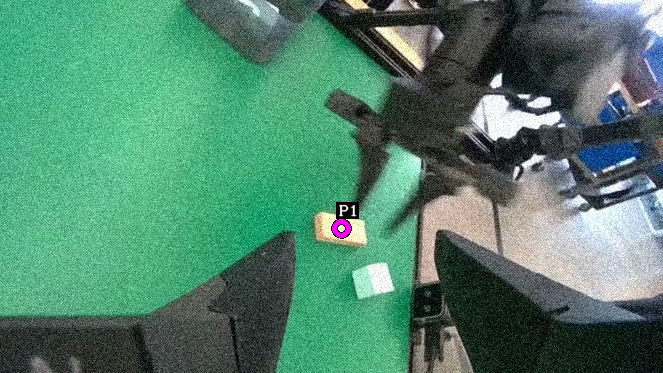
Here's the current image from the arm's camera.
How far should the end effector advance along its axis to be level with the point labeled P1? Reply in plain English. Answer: Depth-wise, along the approach, the point labeled P1 lies in front of the fingers by 9.3 in.
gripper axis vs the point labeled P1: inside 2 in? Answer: Nope.
